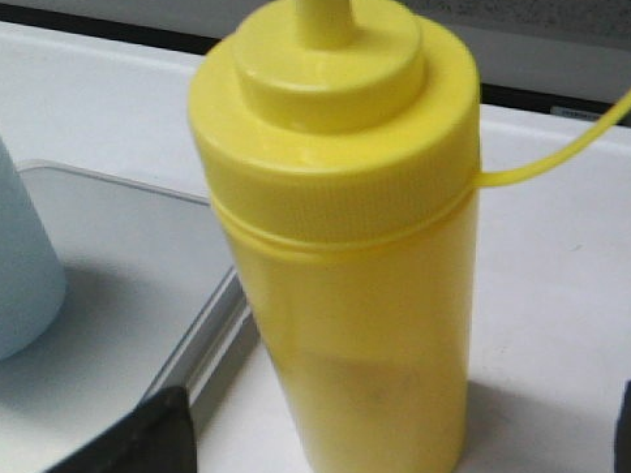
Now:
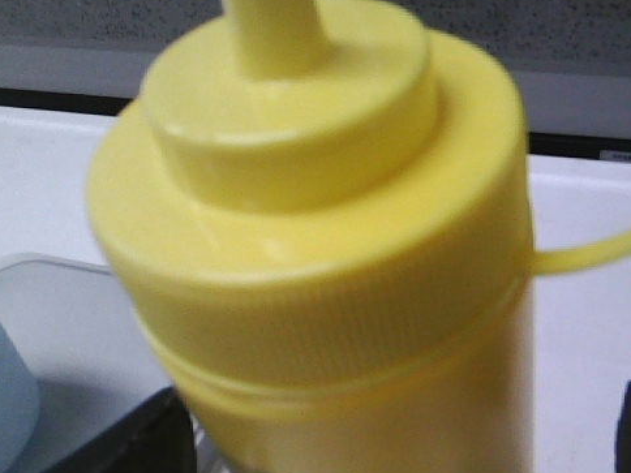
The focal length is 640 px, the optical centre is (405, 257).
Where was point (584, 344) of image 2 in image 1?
[521, 268]
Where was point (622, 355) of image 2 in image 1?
[550, 277]
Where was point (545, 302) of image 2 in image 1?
[492, 233]
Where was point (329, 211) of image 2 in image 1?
[352, 136]
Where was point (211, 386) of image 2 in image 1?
[267, 243]
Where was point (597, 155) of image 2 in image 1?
[549, 110]
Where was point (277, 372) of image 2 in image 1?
[313, 233]
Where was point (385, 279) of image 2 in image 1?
[385, 179]
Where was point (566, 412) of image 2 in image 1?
[501, 319]
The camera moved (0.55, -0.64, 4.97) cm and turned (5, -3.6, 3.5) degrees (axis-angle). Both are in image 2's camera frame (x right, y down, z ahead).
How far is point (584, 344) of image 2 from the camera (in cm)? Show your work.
Match in image 1: (521, 268)
Lens distortion: small
Corrected for the turn = (521, 268) rotated by (-5, 3.6, -3.5) degrees = (566, 316)
Shift in y = 316 − 344 = -28 px
Pixels from centre = 316 − 257 = 59 px
Depth = (focal length × move down − pixels from centre × move ahead) ÷ shift = (640 × (-0.64) − 59 × 4.97) ÷ (-28) = (-409.6 − 293.23) ÷ (-28) = -702.83 ÷ (-28) = 25.1 cm
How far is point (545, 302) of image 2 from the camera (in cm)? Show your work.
Match in image 1: (492, 233)
Lens distortion: small
Corrected for the turn = (492, 233) rotated by (-5, 3.6, -3.5) degrees = (533, 282)
Shift in y = 282 − 302 = -20 px
Pixels from centre = 282 − 257 = 25 px
Depth = (focal length × move down − pixels from centre × move ahead) ÷ shift = (640 × (-0.64) − 25 × 4.97) ÷ (-20) = (-409.6 − 124.25) ÷ (-20) = -533.85 ÷ (-20) = 26.7 cm
